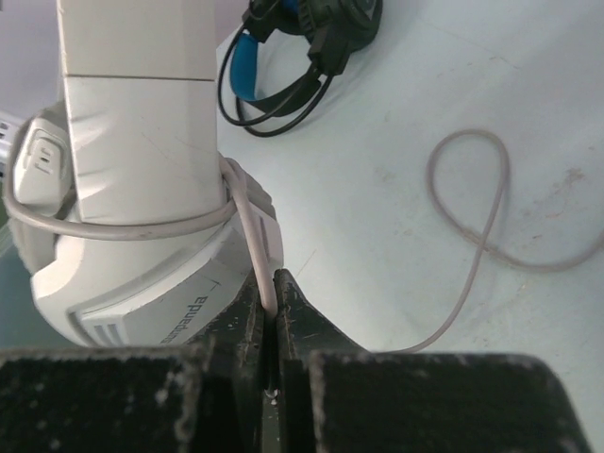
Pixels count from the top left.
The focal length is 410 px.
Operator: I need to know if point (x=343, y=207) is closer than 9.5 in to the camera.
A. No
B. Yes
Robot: A
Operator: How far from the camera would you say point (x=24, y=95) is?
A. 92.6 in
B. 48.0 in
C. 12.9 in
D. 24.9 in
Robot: D
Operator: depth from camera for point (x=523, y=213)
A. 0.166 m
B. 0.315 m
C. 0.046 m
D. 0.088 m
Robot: B
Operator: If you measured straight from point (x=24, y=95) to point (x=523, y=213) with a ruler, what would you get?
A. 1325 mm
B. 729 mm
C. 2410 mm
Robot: B
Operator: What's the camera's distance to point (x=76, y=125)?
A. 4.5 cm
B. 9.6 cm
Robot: B
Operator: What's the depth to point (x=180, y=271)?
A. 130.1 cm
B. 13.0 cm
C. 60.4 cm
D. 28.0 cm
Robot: B
